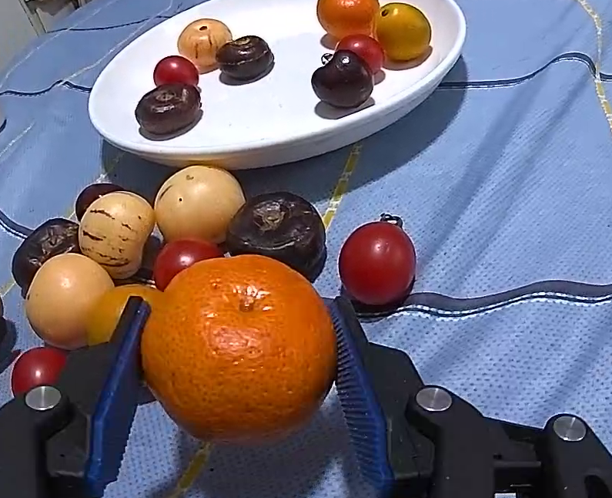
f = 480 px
<question>Pick the nearer of pixel x=543, y=38 and pixel x=18, y=292.</question>
<answer>The nearer one is pixel x=18, y=292.</answer>
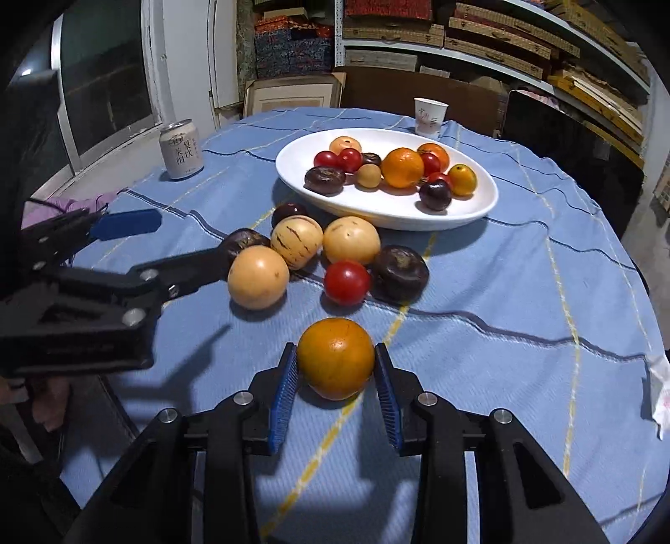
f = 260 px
<question>Pick the nearer of pixel x=267, y=316 and pixel x=399, y=110.</question>
<answer>The nearer one is pixel x=267, y=316.</answer>
